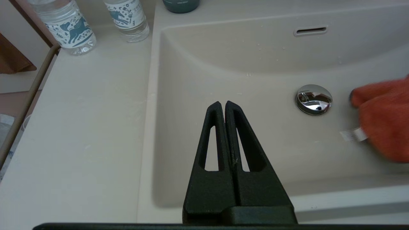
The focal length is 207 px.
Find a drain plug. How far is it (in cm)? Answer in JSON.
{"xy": [313, 98], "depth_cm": 41.0}
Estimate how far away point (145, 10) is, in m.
0.45
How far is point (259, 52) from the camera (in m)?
0.43
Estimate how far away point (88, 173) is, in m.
0.30
